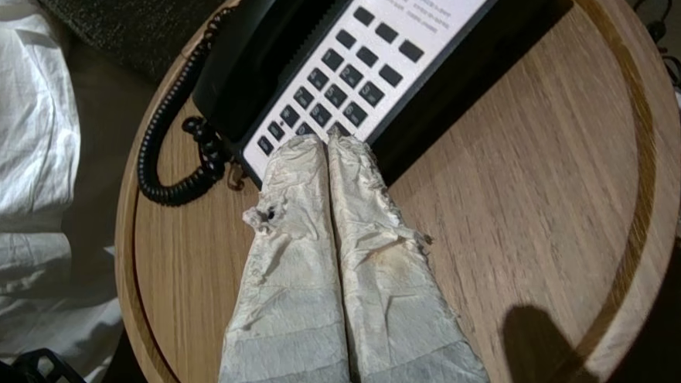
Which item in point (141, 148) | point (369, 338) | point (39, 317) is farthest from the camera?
point (39, 317)

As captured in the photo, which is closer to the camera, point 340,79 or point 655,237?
point 655,237

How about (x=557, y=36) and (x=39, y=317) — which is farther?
(x=39, y=317)

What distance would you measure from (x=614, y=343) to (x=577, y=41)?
0.527 ft

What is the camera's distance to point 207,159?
361 millimetres

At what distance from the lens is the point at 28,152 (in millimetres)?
538

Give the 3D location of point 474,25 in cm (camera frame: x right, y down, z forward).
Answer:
(6.9, -8.7, 26.9)

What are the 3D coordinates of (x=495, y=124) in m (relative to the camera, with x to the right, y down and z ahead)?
(0.089, -0.039, 0.302)

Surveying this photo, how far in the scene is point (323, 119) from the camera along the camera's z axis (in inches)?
12.21

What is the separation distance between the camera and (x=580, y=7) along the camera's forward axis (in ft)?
0.964

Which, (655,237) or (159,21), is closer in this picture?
(655,237)

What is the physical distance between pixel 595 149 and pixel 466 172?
6.6 cm

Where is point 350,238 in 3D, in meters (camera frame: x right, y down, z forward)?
(0.001, 0.008, 0.090)

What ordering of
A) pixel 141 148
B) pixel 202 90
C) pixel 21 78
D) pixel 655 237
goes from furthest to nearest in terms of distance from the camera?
1. pixel 21 78
2. pixel 141 148
3. pixel 202 90
4. pixel 655 237

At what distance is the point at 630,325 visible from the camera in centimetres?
23.9

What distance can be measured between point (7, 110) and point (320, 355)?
0.593 meters

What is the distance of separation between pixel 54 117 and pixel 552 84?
0.515 m

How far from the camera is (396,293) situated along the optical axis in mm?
82

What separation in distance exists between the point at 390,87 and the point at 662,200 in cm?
14.2

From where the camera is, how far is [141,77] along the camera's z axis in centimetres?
61.2

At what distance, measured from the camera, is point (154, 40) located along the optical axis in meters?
0.583

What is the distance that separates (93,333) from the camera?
70.4cm

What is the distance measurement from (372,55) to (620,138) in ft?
0.449
